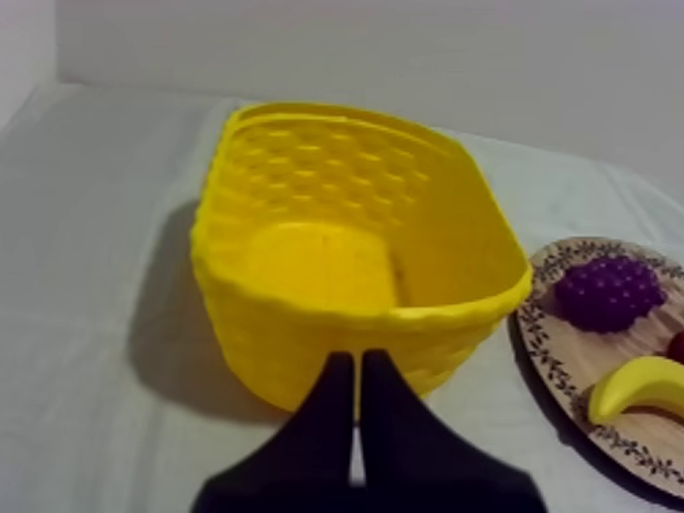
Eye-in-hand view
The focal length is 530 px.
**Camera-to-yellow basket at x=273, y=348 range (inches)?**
10.3

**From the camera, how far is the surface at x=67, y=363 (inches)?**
12.3

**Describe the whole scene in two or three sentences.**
A yellow basket with a woven-look texture sits on a pale, cloth-like surface, with the dark fingers of a gripper in front of it. To the right, partly cut off by the edge of the photo, is a round wooden-looking plate with a dark leafy border. It holds a bumpy purple item that looks like toy grapes, a yellow banana and part of a red item.

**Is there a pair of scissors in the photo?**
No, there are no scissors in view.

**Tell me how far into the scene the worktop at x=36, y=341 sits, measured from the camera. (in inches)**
12.6

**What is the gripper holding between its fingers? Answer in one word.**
Nothing

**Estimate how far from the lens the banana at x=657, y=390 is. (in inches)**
13.8

